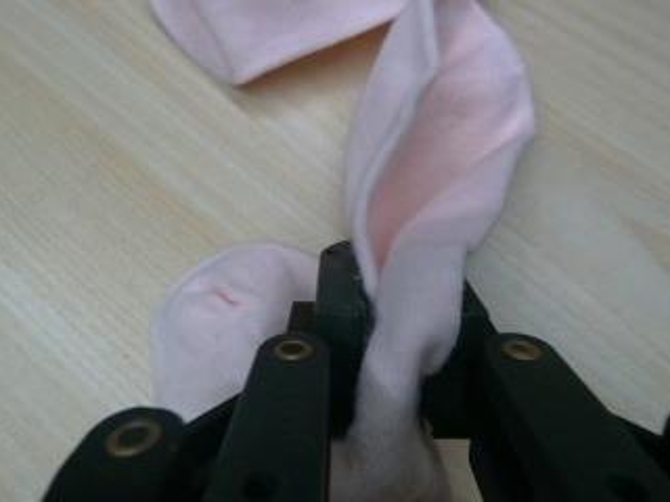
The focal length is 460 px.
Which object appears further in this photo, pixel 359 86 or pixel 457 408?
pixel 359 86

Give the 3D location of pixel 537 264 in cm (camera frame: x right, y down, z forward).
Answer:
(5.4, 0.4, 12.1)

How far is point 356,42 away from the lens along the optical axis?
14.3 cm

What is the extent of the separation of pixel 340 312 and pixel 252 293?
0.090ft

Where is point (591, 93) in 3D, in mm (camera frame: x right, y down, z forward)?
(77, -47, 134)

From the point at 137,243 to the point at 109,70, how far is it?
6.1 cm

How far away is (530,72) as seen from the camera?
13.7 centimetres

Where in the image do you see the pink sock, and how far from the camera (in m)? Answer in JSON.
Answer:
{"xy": [442, 157], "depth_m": 0.106}

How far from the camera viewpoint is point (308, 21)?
13.8cm

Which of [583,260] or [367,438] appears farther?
[583,260]

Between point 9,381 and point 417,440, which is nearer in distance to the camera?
point 417,440

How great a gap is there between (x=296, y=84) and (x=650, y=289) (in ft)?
0.38

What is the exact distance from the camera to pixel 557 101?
13.4cm

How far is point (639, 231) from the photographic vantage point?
0.12 meters

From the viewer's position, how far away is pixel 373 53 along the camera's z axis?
0.14 m

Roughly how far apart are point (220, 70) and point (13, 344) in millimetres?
98

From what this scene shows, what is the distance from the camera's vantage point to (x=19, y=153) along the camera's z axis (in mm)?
139

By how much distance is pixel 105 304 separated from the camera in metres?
0.12
